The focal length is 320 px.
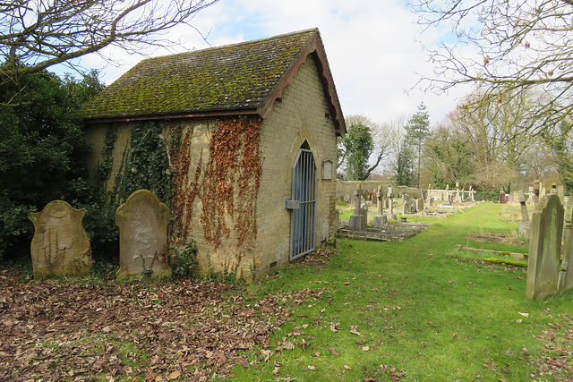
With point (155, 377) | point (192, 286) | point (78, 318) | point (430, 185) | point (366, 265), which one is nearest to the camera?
point (155, 377)

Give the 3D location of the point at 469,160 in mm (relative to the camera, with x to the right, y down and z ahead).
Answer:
(22750, -3782, 40062)

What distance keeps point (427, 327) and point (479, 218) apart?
17.1 metres

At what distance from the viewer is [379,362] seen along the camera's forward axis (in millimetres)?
4238

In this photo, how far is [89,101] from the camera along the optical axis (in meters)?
10.1

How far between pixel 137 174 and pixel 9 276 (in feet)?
11.1

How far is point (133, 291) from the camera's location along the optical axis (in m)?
6.35

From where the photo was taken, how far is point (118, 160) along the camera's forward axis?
29.0 ft

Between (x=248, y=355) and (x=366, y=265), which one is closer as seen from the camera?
(x=248, y=355)

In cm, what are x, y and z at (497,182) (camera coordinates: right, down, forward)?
(2391, -91, 3656)

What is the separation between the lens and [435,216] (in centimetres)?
2038

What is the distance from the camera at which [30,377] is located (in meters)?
3.61

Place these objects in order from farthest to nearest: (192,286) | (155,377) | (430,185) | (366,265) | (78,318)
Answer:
(430,185)
(366,265)
(192,286)
(78,318)
(155,377)

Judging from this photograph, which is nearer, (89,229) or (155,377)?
(155,377)

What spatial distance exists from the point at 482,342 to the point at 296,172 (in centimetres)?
536

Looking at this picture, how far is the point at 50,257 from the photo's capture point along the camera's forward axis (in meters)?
6.69

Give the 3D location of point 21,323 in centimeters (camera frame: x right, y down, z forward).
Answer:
(-402, 201, 489)

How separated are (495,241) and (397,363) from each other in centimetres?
1011

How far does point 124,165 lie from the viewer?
872 centimetres

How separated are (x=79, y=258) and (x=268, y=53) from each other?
6801 mm

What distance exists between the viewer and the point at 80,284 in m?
6.52

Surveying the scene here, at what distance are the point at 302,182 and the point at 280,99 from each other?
239cm
